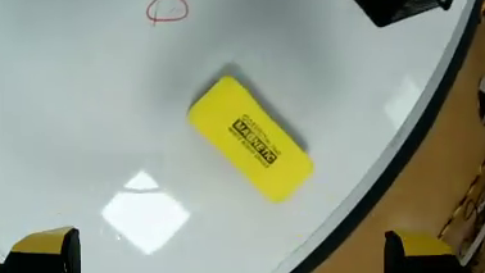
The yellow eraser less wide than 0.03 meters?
Nope.
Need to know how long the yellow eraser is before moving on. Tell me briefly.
It comes to about 0.107 meters.
